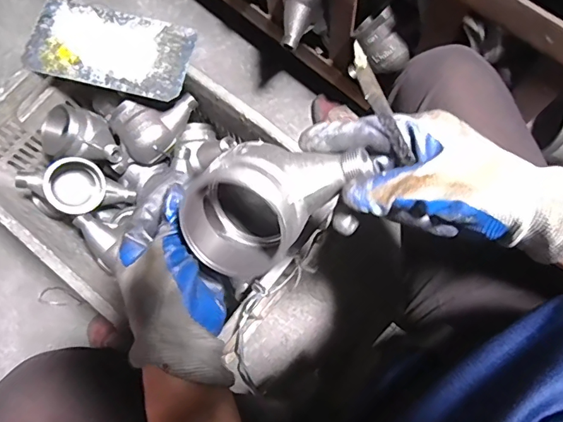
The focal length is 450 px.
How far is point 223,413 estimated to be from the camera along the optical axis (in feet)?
0.982

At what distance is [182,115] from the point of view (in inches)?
26.67

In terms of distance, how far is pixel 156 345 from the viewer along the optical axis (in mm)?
289

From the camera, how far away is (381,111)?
28.0 centimetres

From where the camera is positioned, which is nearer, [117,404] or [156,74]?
[117,404]

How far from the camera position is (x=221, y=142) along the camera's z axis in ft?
2.290

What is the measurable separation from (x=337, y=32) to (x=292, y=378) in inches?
22.57

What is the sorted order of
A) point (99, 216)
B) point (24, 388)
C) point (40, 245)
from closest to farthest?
point (24, 388), point (40, 245), point (99, 216)

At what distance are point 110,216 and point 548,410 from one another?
68.3cm

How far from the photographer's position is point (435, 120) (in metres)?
0.289

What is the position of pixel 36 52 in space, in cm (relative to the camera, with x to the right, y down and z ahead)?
(-35.0, -22.6, 64.4)

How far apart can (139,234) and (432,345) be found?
0.236 meters

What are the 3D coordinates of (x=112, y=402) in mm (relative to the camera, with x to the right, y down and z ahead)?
(-145, 163, 381)

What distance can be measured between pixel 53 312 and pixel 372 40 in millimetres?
710

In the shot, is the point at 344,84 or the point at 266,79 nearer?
the point at 344,84

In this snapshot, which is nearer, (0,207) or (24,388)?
(24,388)

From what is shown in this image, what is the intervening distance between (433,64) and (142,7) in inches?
30.34

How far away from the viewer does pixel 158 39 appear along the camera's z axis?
647 millimetres

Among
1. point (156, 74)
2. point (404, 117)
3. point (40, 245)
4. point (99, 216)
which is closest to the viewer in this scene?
point (404, 117)

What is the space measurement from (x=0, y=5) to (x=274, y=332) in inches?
36.33

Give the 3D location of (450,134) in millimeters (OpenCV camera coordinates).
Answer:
(108, -49, 285)

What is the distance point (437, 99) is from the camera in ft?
1.332

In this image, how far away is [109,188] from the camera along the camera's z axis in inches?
27.37
